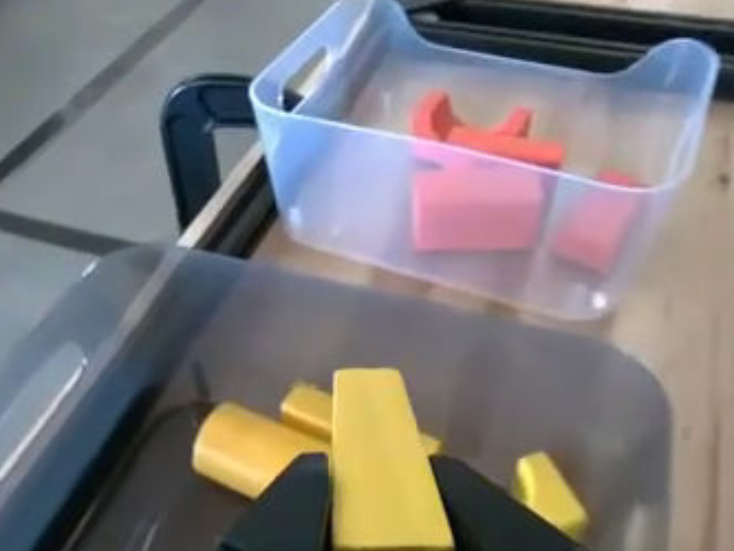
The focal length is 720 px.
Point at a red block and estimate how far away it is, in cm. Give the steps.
Pixel: (479, 203)
Endpoints: (413, 208), (543, 208)
Apparent size = 543 - 413 = 130 px
Physical size ≈ 5.9 cm
Depth = focal length × physical size / apparent size = 720 × 5.9 / 130 = 32.7 cm
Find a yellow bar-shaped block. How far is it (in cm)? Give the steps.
Pixel: (538, 470)
Endpoints: (517, 465), (587, 518)
Apparent size = √((587 - 517)² + (518 - 465)²) = 88 px
Physical size ≈ 2.9 cm
Depth = focal length × physical size / apparent size = 720 × 2.9 / 88 = 23.7 cm
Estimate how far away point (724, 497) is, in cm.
27.5
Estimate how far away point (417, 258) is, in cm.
36.1
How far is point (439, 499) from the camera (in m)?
0.090
